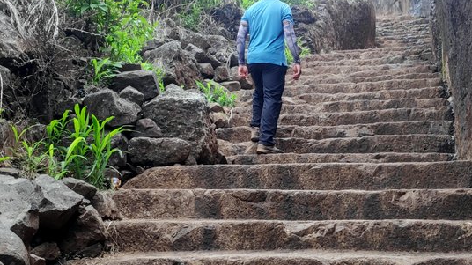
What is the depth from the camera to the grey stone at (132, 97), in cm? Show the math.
Opposite edges: (120, 90), (144, 100)
Actual span parallel to the image plane ≈ 20.5 cm
Span in the image = √((144 - 120)² + (100 - 90)²) = 26 px
Focal length ≈ 630 px
Depth = focal length · actual span / span in the image = 630 · 20.5 / 26 = 496.7 cm
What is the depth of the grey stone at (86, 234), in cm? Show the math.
Opposite edges: (87, 205), (87, 255)
Actual span parallel to the image plane ≈ 27.5 cm
Span in the image = 255 - 205 = 50 px
Depth = focal length · actual span / span in the image = 630 · 27.5 / 50 = 346.5 cm
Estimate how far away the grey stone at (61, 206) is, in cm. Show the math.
Opposite edges: (45, 174), (45, 230)
Actual span parallel to the image plane ≈ 29.6 cm
Span in the image = 230 - 174 = 56 px
Depth = focal length · actual span / span in the image = 630 · 29.6 / 56 = 333.0 cm
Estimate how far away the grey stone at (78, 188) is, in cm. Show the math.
Opposite edges: (61, 179), (93, 198)
Actual span parallel to the image plane ≈ 22.0 cm
Span in the image = √((93 - 61)² + (198 - 179)²) = 37 px
Depth = focal length · actual span / span in the image = 630 · 22.0 / 37 = 374.6 cm
